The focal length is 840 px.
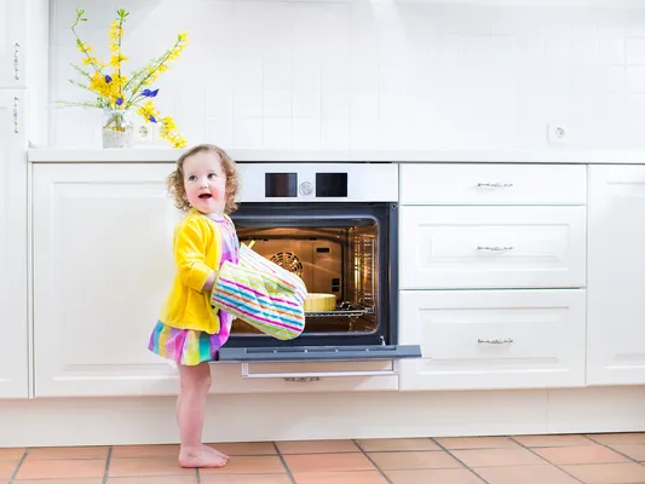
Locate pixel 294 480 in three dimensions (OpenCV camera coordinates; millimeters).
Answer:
(-69, 592, 2070)

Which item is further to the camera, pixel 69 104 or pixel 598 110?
pixel 598 110

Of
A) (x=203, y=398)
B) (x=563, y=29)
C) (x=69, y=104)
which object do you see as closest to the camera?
(x=203, y=398)

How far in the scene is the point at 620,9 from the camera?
318 cm

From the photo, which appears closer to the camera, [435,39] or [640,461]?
[640,461]

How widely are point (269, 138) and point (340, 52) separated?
41 cm

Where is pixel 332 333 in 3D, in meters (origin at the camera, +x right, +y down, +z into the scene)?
(0.03, 0.26, 2.40)

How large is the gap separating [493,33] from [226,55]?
989 mm

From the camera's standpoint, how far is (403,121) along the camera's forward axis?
3064 mm

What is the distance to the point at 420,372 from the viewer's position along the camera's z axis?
245 centimetres

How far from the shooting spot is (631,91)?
3.19 meters

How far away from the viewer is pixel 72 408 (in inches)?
94.5

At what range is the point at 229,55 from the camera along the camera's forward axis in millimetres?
2969

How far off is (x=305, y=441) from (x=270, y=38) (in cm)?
143

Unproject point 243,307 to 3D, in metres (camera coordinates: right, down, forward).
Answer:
(-0.20, 0.16, 2.07)

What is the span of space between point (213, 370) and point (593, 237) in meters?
1.19

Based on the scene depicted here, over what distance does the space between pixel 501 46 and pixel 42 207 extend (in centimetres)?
176

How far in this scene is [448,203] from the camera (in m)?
2.45

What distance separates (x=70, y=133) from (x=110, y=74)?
254 millimetres

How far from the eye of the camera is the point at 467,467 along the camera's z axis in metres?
2.19

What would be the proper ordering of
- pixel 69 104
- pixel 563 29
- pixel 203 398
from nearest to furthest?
1. pixel 203 398
2. pixel 69 104
3. pixel 563 29

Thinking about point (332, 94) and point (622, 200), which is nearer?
point (622, 200)

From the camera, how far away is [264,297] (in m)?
2.09
